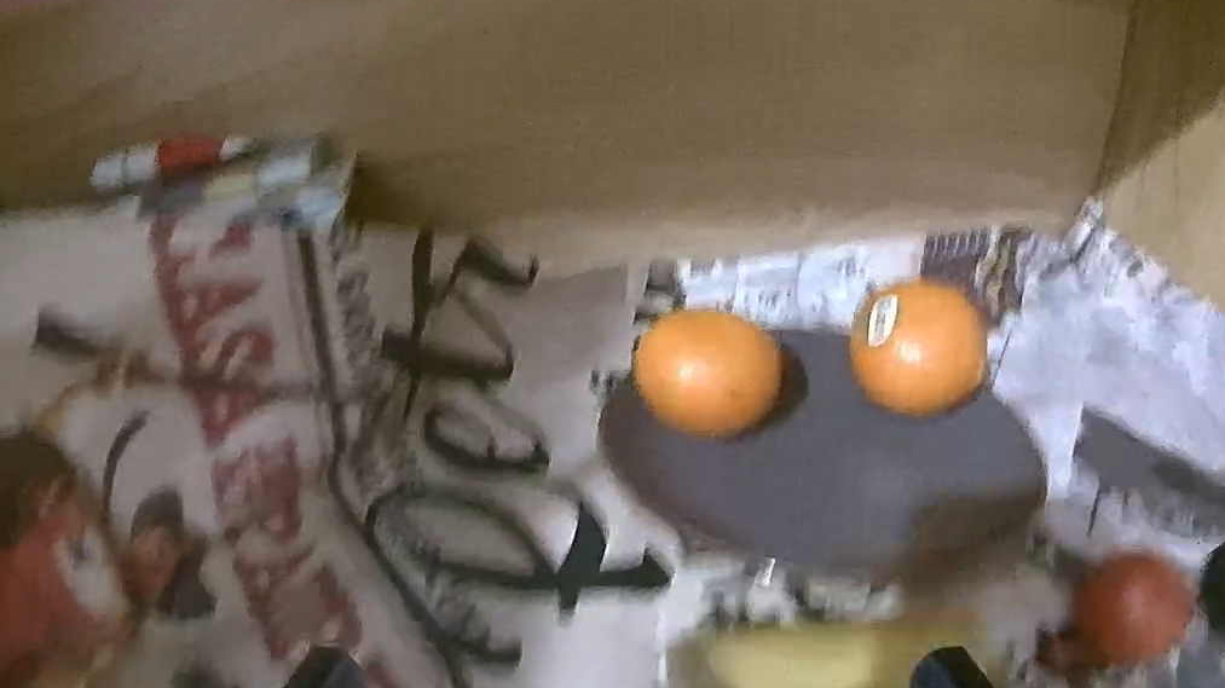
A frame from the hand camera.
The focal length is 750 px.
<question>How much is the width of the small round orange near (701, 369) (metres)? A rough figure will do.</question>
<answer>About 0.06 metres</answer>
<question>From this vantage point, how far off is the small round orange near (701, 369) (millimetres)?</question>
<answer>About 306 millimetres</answer>
